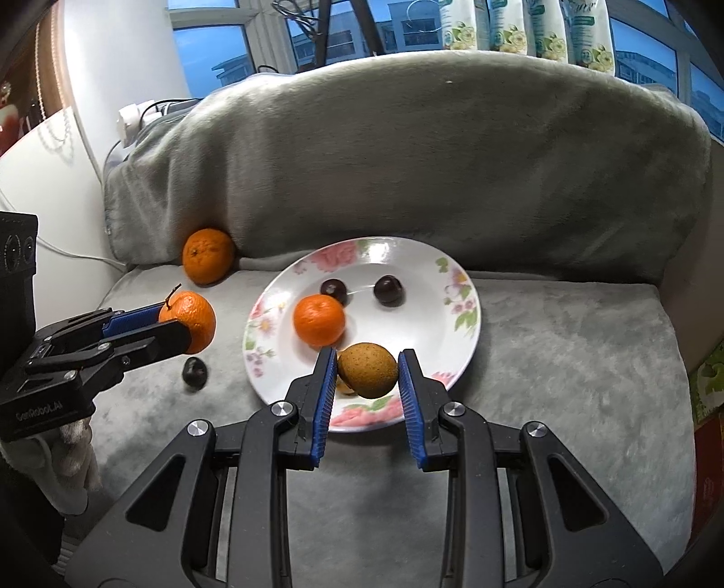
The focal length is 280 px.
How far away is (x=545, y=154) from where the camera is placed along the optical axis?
0.513ft

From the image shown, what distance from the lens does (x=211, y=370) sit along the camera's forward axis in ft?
0.72

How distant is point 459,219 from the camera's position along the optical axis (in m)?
0.22

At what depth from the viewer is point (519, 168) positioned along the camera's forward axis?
0.564 ft

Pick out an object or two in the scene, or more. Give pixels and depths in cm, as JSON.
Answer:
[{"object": "mandarin", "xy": [319, 319], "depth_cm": 19.9}, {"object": "loose cherry", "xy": [194, 371], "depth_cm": 20.4}, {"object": "brown round fruit", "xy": [367, 370], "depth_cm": 11.1}]

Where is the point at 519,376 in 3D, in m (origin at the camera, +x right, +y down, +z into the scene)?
(0.108, 0.064, 0.165)

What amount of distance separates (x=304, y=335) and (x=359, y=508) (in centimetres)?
12.9

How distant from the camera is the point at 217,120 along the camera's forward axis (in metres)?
0.21

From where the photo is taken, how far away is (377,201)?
233 millimetres

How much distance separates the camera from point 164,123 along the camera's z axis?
0.23 meters

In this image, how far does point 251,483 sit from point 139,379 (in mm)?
290

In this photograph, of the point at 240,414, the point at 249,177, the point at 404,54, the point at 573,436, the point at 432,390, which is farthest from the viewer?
the point at 249,177

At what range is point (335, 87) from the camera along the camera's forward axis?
6.64 inches

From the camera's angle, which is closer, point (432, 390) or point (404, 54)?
point (432, 390)

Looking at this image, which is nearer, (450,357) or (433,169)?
(450,357)

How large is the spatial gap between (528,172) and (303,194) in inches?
7.52

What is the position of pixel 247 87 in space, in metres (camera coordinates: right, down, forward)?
(-0.108, -0.183, 0.193)

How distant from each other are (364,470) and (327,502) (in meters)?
0.03
